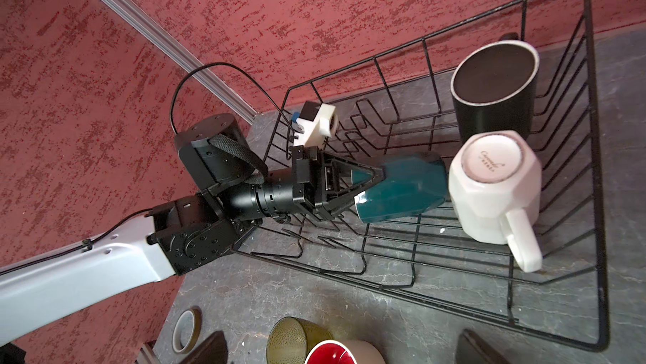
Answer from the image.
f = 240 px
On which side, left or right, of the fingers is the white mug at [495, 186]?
right
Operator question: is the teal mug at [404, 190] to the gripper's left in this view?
no
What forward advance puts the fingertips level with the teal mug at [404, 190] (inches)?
8.1 in
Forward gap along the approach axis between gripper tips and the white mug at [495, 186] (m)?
0.123 m
